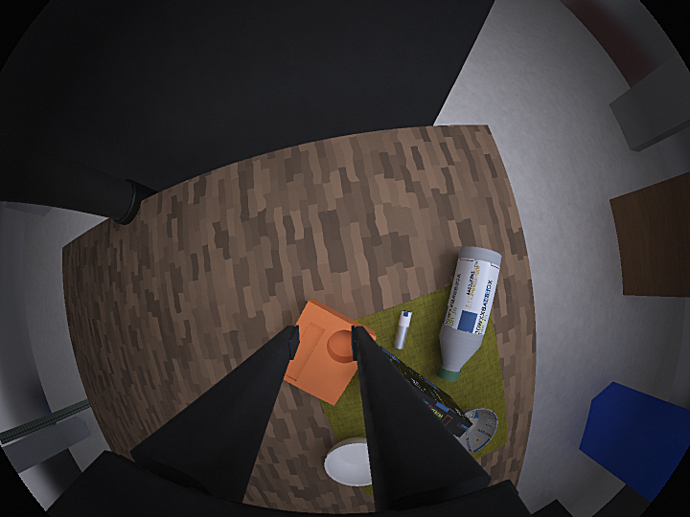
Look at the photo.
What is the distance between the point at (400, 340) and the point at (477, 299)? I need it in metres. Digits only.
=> 0.11
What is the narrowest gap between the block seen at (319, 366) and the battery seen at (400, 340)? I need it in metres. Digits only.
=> 0.03
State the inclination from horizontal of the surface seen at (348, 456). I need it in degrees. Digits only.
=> 1
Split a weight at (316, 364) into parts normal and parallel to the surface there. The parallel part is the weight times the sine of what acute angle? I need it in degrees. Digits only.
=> 0
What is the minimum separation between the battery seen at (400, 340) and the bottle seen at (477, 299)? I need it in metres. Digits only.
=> 0.04
